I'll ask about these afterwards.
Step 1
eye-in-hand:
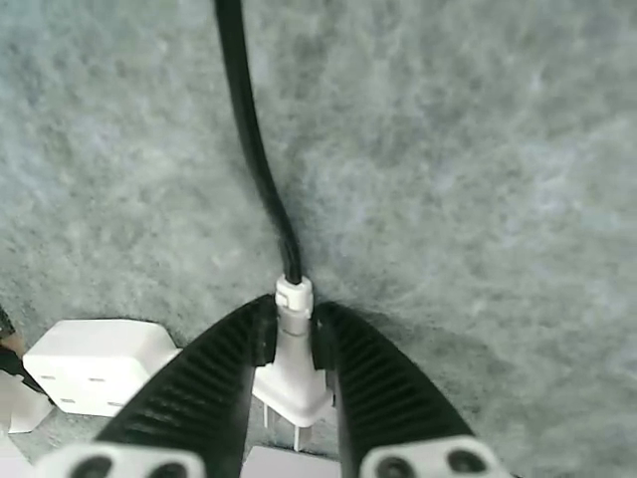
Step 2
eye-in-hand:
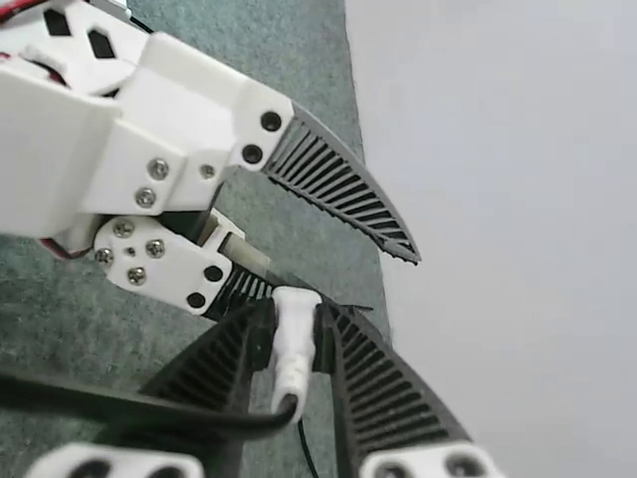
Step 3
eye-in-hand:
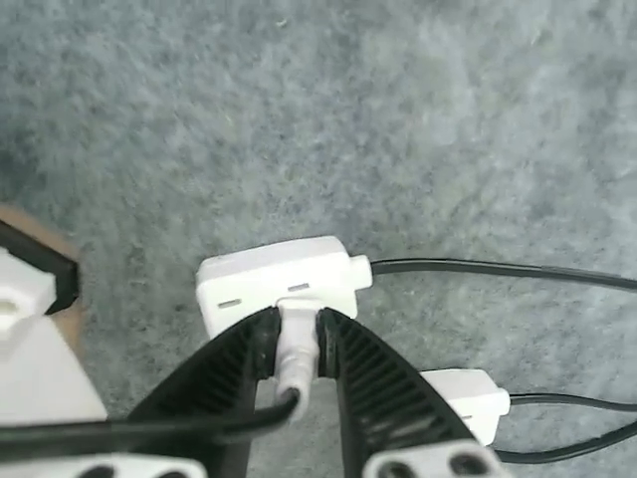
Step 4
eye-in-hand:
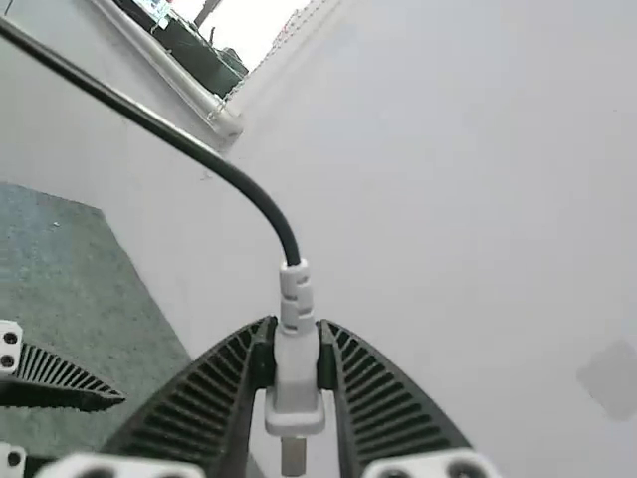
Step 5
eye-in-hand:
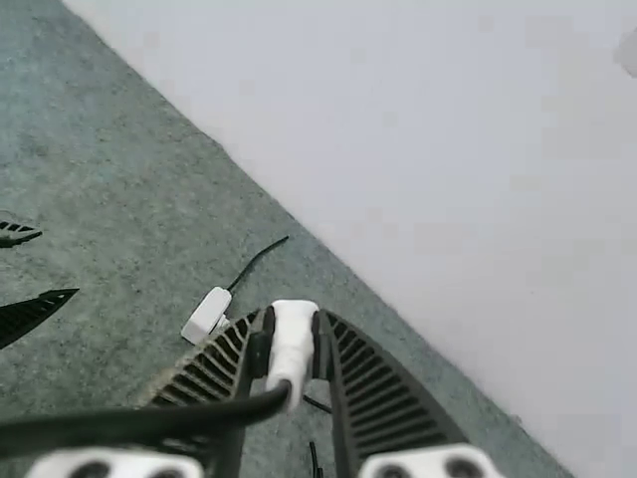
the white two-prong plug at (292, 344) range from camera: 11.7 cm
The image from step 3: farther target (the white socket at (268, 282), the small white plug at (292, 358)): The white socket
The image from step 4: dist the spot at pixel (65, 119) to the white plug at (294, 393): 83.6 cm
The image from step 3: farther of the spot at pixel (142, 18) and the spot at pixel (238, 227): The spot at pixel (238, 227)
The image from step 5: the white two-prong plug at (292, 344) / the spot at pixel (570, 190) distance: 37.6 cm
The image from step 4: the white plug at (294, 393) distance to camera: 11.5 cm
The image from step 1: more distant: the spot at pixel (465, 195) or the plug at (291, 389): The plug at (291, 389)
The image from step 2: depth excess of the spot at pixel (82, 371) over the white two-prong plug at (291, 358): 18.3 cm
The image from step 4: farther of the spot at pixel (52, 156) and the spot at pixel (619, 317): The spot at pixel (52, 156)
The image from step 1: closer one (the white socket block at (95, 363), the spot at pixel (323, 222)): The spot at pixel (323, 222)
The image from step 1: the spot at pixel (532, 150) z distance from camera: 7.0 cm
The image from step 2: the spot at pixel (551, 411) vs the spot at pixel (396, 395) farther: The spot at pixel (551, 411)
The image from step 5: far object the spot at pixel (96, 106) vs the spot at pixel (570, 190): The spot at pixel (96, 106)
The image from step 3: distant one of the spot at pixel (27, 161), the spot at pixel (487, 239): The spot at pixel (487, 239)
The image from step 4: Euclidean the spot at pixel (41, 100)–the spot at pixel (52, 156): 12.3 cm
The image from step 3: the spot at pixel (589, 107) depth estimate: 14.7 cm
